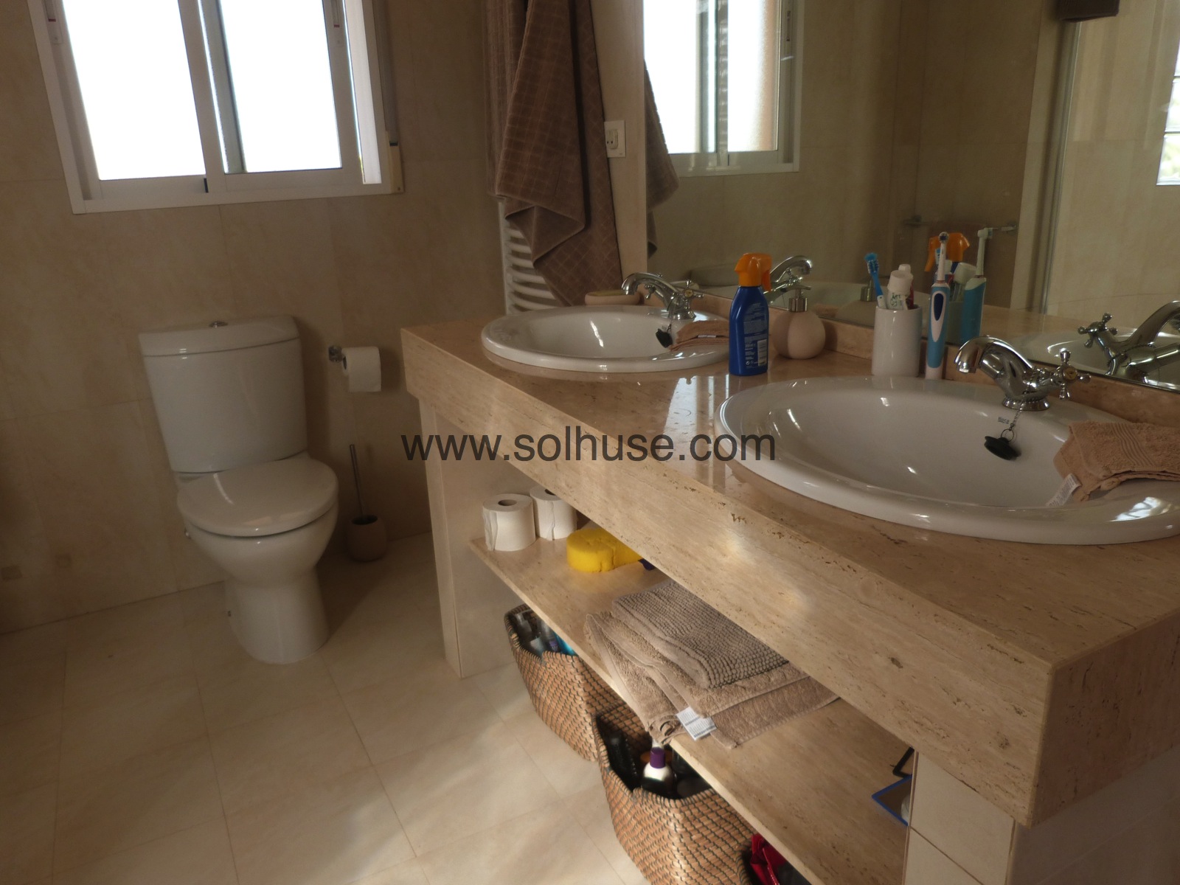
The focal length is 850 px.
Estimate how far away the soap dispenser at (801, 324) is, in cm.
151.5
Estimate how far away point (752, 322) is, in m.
1.42
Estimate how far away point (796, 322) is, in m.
1.47
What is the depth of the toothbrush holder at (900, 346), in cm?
138.2
